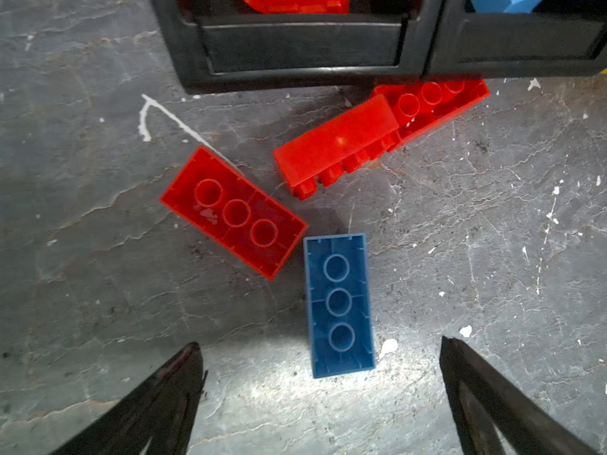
- Distance (the upturned red brick seen at (233, 213), the blue brick seen at (338, 306)): 2.7 in
- depth to the table seen at (80, 276): 5.7 in
- the spot at (176, 121) z-depth: 5.9 in
- camera range to the spot at (103, 328): 5.7 in
- distance camera to the upturned red brick seen at (233, 213): 5.1 in
- the spot at (580, 294) vs the blue brick seen at (338, 306) farther: The spot at (580, 294)
